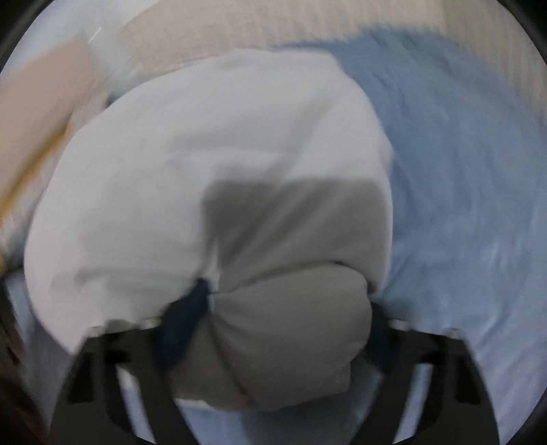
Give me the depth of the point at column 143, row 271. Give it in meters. 0.103
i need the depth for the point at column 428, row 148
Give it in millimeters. 182
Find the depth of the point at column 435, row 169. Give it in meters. 0.163
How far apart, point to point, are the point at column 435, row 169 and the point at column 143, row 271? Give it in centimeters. 26.1
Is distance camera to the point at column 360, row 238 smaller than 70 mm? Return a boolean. false
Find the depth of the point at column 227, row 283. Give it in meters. 0.102
